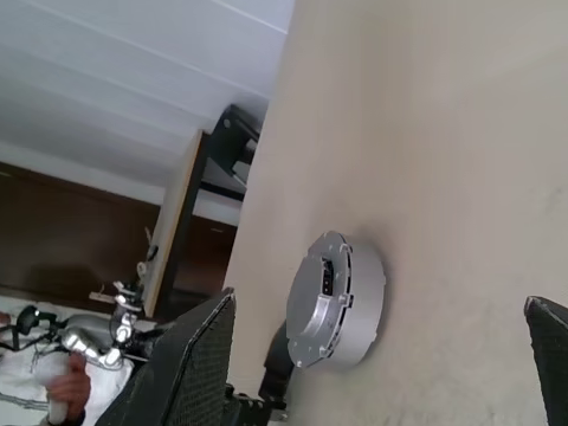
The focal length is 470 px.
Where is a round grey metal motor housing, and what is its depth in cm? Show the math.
Position in the image: (335, 304)
Opposite edges: (320, 364), (351, 238)
Apparent size = √((351 − 320)² + (364 − 238)²) = 130 px
Actual size ≈ 9.0 cm
Depth = focal length × actual size ÷ apparent size = 470 × 9.0 ÷ 130 = 32.5 cm
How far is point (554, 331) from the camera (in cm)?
9.3
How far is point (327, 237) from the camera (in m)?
0.356
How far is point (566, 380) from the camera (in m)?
0.087
